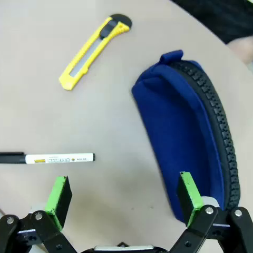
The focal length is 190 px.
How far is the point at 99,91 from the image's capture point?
0.252m

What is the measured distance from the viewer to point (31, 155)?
0.218 m

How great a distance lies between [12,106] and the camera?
0.748ft

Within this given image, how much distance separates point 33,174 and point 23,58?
0.163m

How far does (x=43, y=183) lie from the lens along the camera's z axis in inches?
8.85

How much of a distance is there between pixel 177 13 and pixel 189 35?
48 mm

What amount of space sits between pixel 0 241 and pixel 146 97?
0.208m

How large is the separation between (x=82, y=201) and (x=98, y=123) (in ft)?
0.339

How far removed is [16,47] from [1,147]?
0.148 metres

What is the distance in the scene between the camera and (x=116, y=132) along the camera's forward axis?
249 mm

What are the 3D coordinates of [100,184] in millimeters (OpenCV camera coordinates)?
(-33, 74, 238)

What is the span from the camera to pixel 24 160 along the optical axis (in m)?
0.214

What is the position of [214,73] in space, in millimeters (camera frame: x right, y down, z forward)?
(147, -87, 291)

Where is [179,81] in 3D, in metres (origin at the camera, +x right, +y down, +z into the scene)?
(0.053, -0.045, 0.186)

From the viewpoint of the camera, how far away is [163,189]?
0.252 m

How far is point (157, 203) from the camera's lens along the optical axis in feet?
0.813

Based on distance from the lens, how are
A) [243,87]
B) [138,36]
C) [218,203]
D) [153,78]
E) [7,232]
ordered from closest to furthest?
[7,232] < [218,203] < [153,78] < [138,36] < [243,87]

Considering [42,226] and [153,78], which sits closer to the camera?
[42,226]

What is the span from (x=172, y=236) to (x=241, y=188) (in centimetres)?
14.1

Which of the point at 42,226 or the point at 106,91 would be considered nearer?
the point at 42,226

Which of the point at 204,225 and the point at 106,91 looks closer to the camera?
the point at 204,225

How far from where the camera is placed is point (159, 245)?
24.1 cm

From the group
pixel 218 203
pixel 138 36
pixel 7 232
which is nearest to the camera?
pixel 7 232
